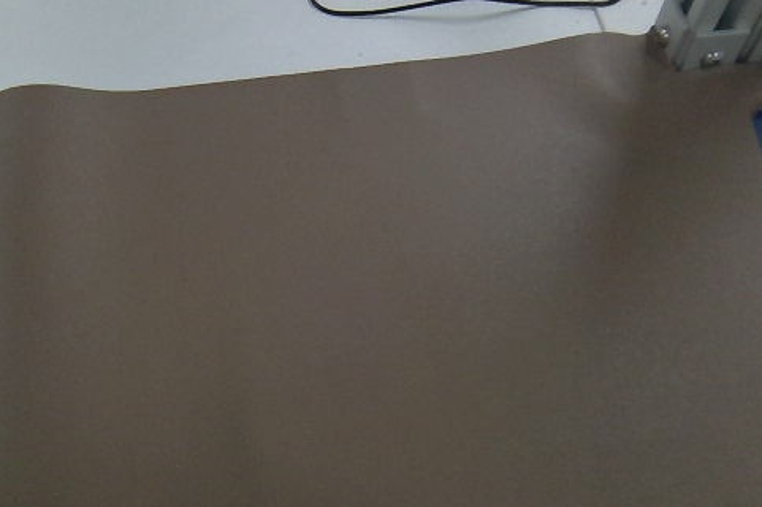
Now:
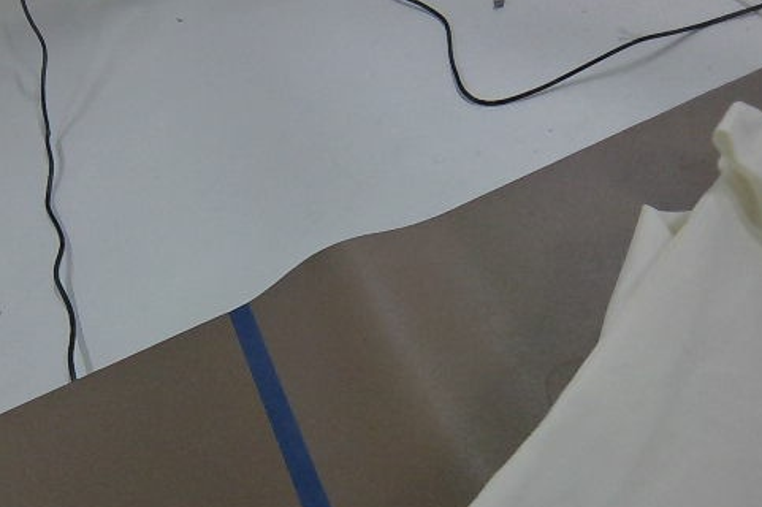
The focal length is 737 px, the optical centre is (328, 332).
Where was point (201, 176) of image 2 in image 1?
out of view
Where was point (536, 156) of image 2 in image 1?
hidden
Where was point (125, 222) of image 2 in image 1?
out of view
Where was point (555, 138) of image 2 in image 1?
[359, 63]
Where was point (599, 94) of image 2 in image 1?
[419, 36]
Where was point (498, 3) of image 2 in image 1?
out of view
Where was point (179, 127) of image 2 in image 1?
out of view
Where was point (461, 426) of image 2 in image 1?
[52, 265]
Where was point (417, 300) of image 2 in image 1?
[80, 155]
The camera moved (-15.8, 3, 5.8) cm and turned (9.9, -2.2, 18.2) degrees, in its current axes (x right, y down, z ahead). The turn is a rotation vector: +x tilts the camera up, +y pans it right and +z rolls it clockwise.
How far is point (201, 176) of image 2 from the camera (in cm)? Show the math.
Match in image 1: out of view, so can't triangulate
Depth ≈ 55.8 cm
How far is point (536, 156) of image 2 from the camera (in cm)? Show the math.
Match in image 1: hidden, so can't triangulate
Depth ≈ 49.4 cm
